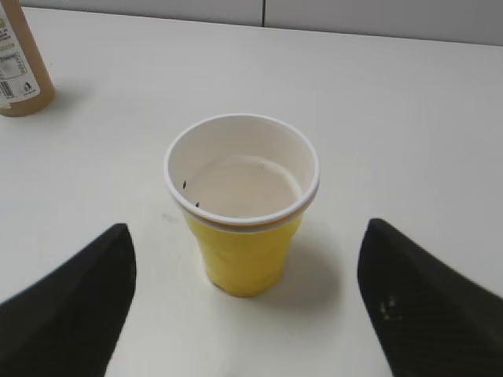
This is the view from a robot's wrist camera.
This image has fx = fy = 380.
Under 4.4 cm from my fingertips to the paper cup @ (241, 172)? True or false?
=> false
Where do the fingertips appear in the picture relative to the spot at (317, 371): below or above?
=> above
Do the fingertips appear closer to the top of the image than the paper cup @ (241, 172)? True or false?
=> false
